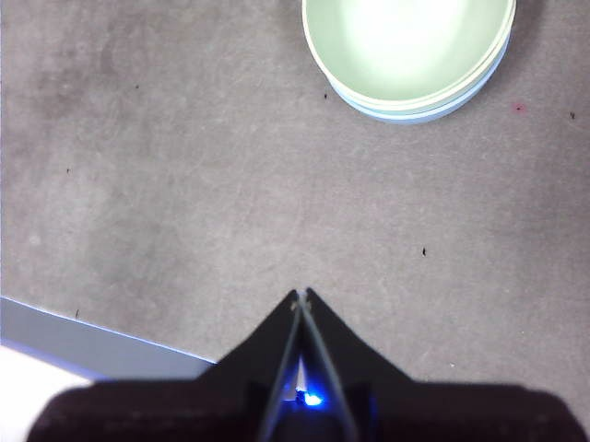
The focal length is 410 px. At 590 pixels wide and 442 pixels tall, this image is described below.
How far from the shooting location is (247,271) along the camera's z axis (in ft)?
1.24

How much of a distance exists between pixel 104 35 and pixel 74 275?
27.7cm

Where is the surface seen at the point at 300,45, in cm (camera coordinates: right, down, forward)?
(-0.1, -16.7, 40.0)

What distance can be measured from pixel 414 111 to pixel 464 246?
4.38 inches

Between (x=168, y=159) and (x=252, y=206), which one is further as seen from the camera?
(x=168, y=159)

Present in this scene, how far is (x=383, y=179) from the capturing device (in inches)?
13.86

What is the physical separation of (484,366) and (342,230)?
14.8cm

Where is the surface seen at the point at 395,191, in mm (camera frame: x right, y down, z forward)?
(78, -24, 347)

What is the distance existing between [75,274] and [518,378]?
0.42m

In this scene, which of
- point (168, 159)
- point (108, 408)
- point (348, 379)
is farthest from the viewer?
point (168, 159)

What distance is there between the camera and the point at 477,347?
1.009ft

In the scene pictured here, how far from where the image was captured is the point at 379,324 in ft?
1.09

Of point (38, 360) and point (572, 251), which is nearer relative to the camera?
point (572, 251)

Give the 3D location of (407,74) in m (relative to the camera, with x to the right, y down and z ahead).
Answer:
(0.088, -0.122, 0.350)

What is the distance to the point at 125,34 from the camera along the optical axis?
47.4cm

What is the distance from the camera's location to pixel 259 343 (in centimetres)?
9.3

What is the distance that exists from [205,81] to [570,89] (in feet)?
1.07

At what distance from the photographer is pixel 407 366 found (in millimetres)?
321

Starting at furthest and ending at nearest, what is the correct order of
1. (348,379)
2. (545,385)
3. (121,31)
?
(121,31)
(545,385)
(348,379)

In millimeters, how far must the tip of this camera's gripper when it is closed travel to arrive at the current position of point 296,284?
229

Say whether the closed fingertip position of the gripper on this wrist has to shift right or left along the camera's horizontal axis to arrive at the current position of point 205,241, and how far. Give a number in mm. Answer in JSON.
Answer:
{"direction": "left", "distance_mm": 93}

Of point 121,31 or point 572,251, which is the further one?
point 121,31

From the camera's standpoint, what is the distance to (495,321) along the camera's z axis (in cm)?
30.7

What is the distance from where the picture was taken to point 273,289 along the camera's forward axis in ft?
1.20

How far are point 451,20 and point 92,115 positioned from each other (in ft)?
1.25

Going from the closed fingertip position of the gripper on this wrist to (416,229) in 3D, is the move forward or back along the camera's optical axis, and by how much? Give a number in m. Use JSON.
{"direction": "forward", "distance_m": 0.203}

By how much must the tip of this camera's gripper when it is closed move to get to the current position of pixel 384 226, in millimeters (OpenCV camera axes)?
(69, -20, 211)
